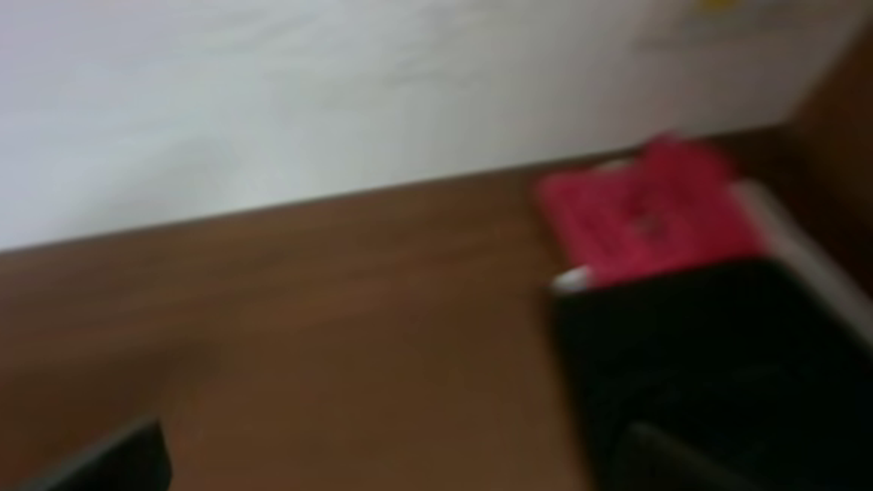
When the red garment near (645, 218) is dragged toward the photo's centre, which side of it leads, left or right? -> Left.
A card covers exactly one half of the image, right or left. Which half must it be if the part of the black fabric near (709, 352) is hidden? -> Right.
